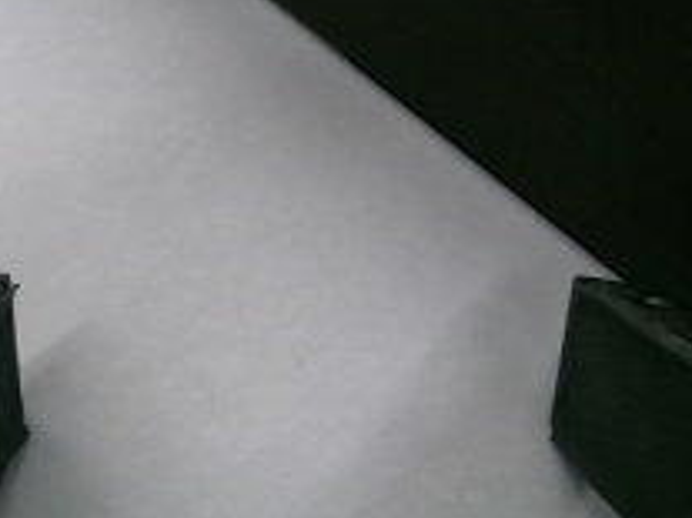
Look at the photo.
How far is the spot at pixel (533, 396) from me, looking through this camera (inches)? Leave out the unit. 4.0
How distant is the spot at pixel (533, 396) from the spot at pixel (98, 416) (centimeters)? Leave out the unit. 5.9
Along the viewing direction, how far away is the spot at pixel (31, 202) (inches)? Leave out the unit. 4.5
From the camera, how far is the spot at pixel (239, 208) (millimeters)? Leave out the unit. 120
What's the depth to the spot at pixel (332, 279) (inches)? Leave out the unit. 4.6
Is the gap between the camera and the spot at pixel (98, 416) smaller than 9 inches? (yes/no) Yes
